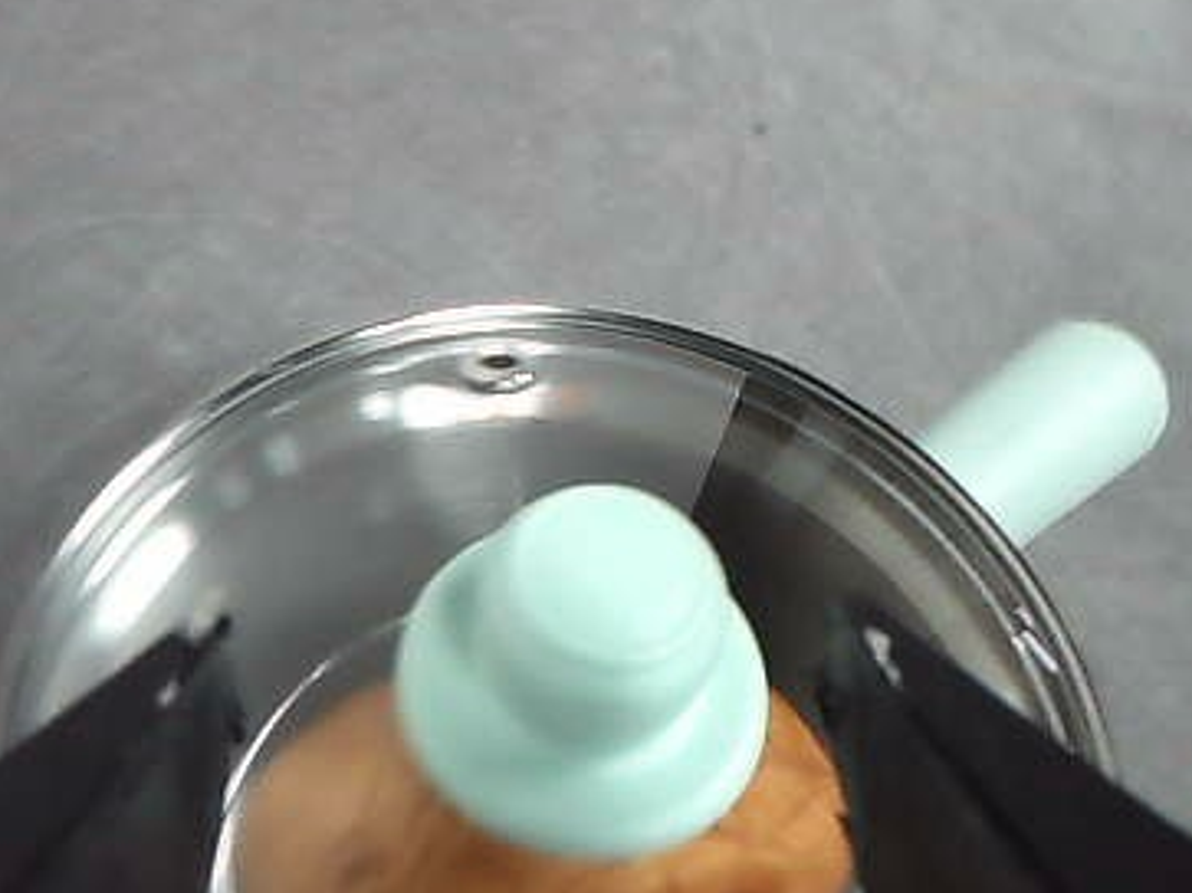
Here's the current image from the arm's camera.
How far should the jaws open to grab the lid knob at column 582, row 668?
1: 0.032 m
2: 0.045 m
2
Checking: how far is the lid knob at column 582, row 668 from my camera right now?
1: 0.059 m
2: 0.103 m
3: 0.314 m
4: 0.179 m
4
